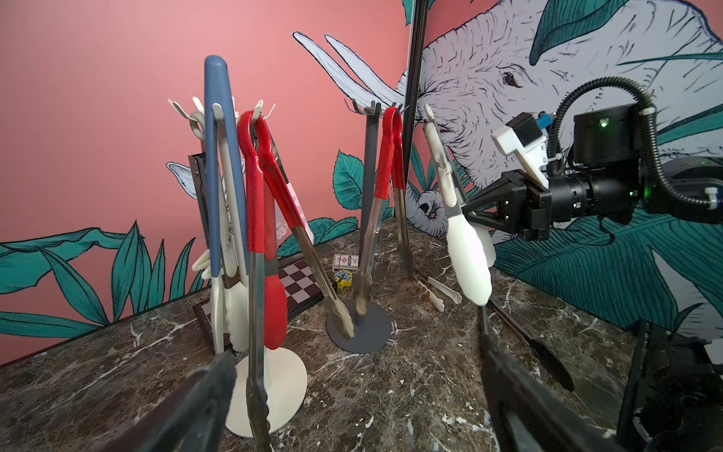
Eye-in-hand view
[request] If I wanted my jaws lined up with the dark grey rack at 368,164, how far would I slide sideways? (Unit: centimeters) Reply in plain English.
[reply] Centering the tool tip on the dark grey rack at 368,164 calls for a sideways translation of 2.0 centimeters right.
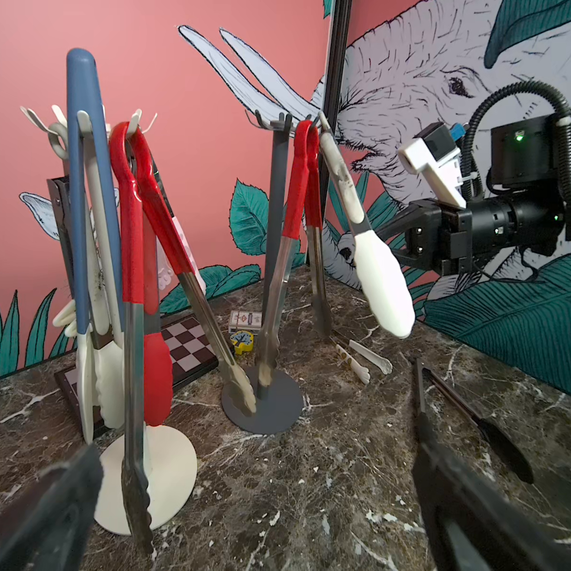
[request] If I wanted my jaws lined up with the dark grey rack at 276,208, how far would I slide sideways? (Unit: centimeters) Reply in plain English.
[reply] Centering the tool tip on the dark grey rack at 276,208 calls for a sideways translation of 2.9 centimeters right.
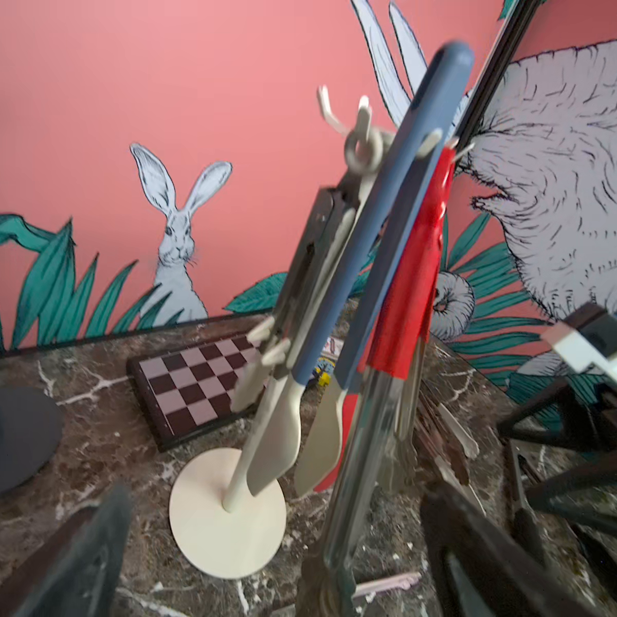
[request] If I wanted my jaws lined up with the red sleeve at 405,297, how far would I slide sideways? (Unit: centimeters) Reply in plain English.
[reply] Centering the tool tip on the red sleeve at 405,297 calls for a sideways translation of 7.5 centimeters right.
